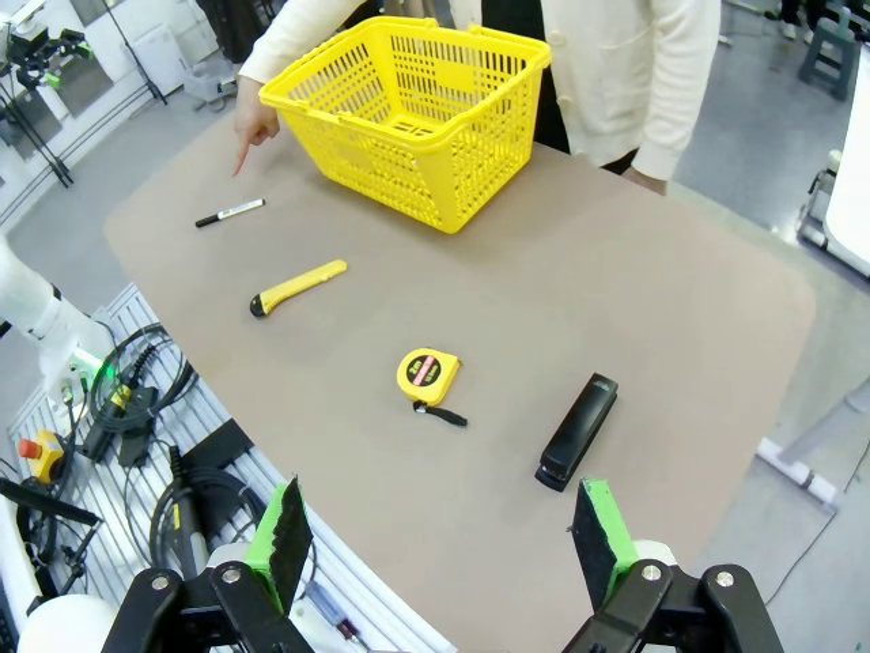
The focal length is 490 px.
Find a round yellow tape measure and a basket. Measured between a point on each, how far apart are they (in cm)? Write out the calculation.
Round yellow tape measure: at (427, 370), depth ≈ 53.0 cm
Basket: at (412, 112), depth ≈ 79.2 cm
Gap in the image plane ≈ 42.7 cm
Depth gap = 79.2 − 53.0 = 26.2 cm
Total distance = √(gap in the image plane² + depth gap²) = √(42.7² + 26.2²) = 50.1 cm
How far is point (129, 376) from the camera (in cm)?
81.6
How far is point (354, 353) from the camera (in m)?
0.59
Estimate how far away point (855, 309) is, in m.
1.38
